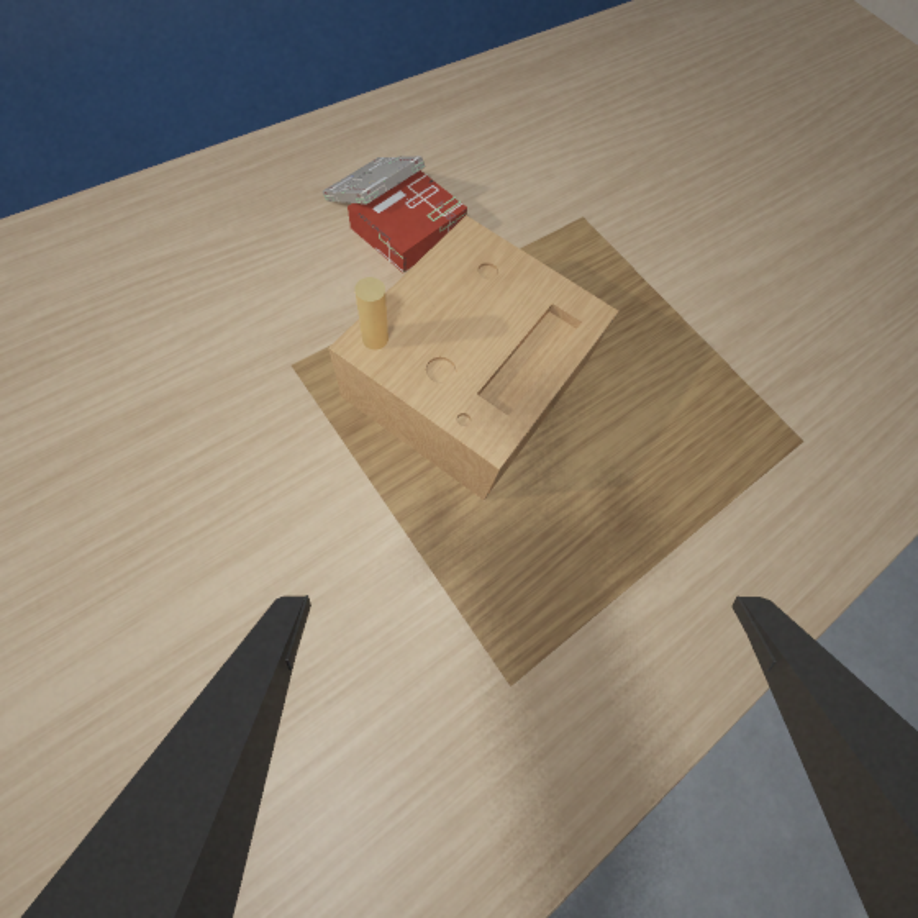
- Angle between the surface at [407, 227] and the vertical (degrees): 90
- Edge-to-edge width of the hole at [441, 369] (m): 0.02
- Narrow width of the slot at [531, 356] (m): 0.03
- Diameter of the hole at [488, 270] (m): 0.02
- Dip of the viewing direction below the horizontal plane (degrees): 68
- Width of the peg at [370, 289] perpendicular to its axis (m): 0.02
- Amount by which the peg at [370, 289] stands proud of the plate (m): 0.06
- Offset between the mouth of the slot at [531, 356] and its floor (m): 0.01
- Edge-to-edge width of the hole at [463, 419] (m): 0.01
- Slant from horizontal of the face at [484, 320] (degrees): 0
